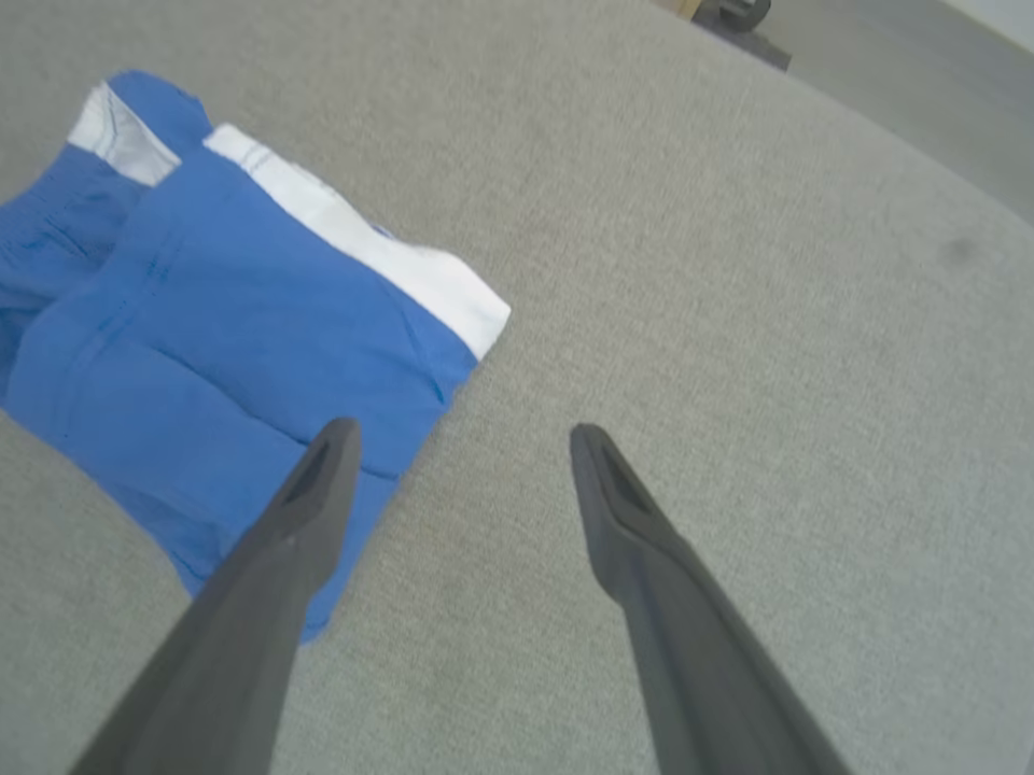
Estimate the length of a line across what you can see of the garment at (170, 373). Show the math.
Physical size ≈ 12.6 cm
Edges: (102, 486), (296, 167)
Size in pixels = sqrt((296 - 102)^2 + (486 - 167)^2) = 373 px
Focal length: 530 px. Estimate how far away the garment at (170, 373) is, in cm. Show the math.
Distance from the camera = focal length * physical size / size in pixels = 530 * 12.6 / 373 = 17.9 cm
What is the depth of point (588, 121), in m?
0.267
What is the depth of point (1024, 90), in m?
0.736
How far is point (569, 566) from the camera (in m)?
0.217
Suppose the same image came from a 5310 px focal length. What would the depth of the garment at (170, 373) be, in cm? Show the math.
Distance from the camera = focal length * physical size / size in pixels = 5310 * 12.6 / 373 = 179.4 cm
